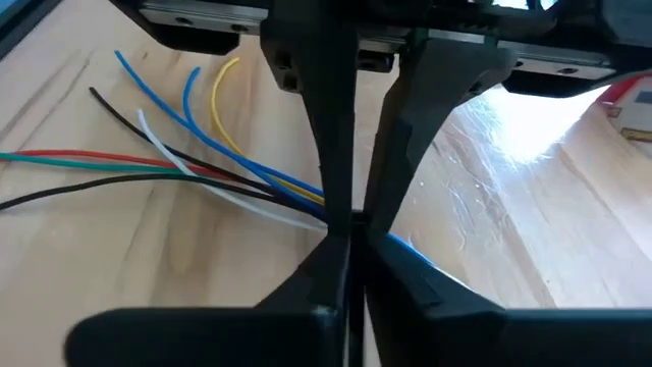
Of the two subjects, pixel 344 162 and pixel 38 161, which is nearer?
pixel 344 162

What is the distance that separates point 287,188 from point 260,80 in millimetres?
92

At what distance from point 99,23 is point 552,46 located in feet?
0.814

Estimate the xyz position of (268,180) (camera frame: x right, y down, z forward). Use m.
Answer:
(-0.027, -0.002, 0.158)

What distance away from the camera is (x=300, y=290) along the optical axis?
63 mm

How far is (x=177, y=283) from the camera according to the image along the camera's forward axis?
4.66 inches

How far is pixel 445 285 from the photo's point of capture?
0.215 feet

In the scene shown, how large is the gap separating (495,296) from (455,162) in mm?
87

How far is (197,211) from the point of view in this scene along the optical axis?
0.139 metres

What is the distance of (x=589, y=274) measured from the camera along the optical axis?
172mm

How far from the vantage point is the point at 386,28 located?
3.83 inches

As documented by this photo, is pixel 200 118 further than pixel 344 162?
Yes

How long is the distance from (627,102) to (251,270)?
36.3 cm

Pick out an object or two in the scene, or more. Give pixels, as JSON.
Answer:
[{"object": "blue wire", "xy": [409, 246]}]

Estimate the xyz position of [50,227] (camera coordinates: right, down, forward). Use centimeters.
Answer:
(-10.1, 1.6, 12.0)

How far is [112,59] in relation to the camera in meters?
0.189

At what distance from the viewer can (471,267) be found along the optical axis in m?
0.156

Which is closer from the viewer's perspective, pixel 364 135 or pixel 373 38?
pixel 373 38
